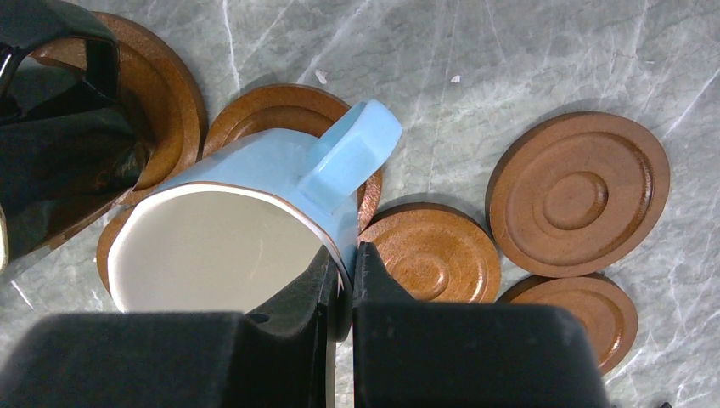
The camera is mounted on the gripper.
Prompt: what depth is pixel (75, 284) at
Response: 26.9 centimetres

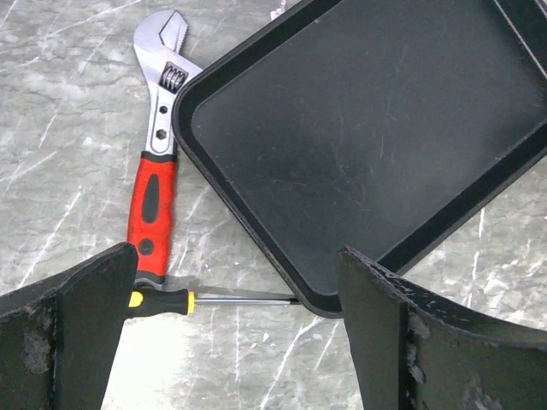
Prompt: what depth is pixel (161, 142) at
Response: 30.7 centimetres

